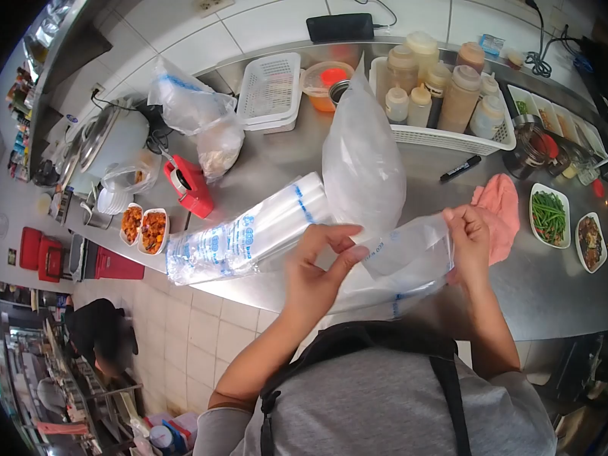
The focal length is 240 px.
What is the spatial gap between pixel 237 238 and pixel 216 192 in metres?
0.24

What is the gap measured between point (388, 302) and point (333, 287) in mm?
240

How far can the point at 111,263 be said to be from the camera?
145.2cm

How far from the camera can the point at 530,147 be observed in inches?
12.29

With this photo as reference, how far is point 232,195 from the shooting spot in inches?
27.35

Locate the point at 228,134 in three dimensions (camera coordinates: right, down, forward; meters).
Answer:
(-0.178, -0.216, 0.492)

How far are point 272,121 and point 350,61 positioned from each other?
302 mm

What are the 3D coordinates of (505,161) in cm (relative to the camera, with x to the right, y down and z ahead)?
(52.3, -18.3, 42.6)

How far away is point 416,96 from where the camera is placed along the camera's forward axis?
1.228 ft

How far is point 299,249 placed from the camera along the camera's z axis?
0.24 m

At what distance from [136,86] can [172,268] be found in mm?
879

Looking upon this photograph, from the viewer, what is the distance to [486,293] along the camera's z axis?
0.25 meters

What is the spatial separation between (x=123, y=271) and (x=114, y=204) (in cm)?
128.3

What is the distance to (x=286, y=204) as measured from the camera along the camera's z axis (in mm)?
529

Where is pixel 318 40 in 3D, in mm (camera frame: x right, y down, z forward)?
(28, -510, 481)

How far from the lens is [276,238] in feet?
1.65

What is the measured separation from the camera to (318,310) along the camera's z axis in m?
0.24
